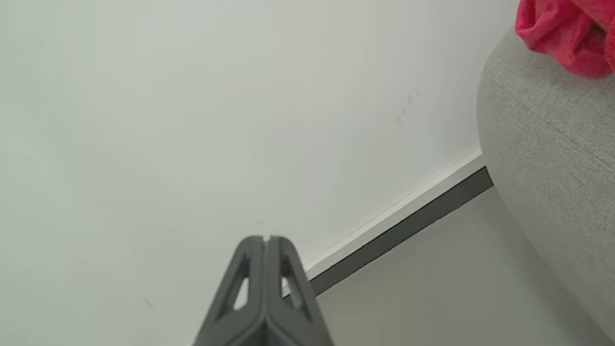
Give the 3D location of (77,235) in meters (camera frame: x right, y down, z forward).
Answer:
(-0.392, 0.105, 0.733)

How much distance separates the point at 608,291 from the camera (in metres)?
0.280

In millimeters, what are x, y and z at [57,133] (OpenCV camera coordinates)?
(-370, -59, 647)

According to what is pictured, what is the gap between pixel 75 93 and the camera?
624 millimetres

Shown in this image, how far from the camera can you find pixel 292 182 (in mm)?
734

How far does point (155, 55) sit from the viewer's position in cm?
61.3

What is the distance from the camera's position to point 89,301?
80.7 cm

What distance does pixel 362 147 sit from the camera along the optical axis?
0.719 metres

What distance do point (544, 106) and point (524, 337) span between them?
36.5cm

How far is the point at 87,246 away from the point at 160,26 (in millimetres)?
397

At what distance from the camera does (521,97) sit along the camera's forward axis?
0.353 metres

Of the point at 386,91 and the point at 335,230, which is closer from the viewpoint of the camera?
the point at 386,91

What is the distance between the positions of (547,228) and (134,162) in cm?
56.2

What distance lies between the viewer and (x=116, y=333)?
85.3 centimetres

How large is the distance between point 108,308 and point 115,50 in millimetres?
488

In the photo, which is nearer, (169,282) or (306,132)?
(306,132)

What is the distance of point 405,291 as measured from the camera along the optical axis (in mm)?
740

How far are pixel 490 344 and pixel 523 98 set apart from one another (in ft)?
1.229

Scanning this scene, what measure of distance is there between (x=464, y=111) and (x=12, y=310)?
0.874 metres

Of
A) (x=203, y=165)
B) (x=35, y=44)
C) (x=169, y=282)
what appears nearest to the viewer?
(x=35, y=44)

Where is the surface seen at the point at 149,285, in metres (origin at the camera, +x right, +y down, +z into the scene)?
(-0.295, 0.208, 0.805)

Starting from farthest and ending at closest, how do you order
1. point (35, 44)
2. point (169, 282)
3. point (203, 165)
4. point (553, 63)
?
point (169, 282), point (203, 165), point (35, 44), point (553, 63)
